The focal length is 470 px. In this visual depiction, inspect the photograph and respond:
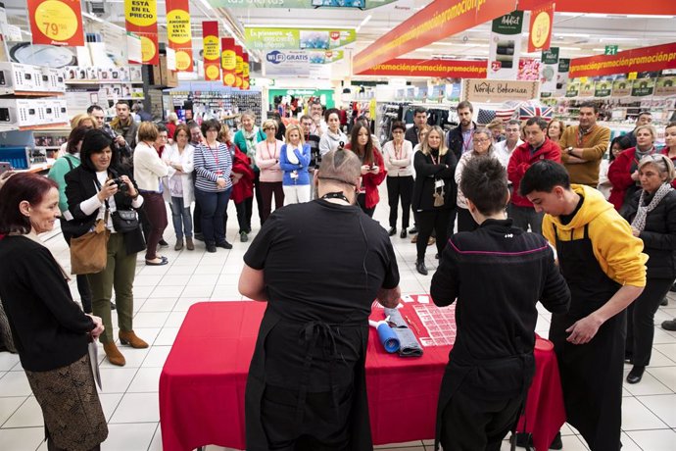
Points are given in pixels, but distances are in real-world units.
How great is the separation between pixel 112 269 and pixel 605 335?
309cm

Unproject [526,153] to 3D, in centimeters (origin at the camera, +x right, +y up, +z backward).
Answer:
(190, 72, -472)

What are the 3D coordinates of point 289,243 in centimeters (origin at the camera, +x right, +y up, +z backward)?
(-16, -6, -156)

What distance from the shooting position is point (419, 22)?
709cm

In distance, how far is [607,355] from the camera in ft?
7.22

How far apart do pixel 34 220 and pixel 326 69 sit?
815 inches

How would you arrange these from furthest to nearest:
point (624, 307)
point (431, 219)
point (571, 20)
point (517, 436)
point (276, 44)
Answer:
point (571, 20) > point (276, 44) > point (431, 219) > point (517, 436) > point (624, 307)

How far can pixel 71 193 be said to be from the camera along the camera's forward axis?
120 inches

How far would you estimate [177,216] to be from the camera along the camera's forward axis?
607cm

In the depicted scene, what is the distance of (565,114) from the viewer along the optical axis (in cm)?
1422

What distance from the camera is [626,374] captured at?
11.3 feet

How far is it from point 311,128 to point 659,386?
5.75 meters

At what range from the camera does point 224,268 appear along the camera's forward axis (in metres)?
5.55

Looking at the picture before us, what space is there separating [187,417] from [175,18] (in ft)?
26.2

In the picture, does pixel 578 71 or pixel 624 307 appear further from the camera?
pixel 578 71

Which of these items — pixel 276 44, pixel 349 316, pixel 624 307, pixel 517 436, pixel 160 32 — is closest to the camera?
pixel 349 316

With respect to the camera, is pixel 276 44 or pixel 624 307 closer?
pixel 624 307

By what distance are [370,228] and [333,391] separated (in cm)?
58

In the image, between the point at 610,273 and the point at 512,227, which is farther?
the point at 610,273

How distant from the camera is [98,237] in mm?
3105

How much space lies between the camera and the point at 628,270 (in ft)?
6.57

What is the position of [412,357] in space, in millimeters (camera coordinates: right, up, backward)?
(348, -612, -2180)

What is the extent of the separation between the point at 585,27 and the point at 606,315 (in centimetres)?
1477
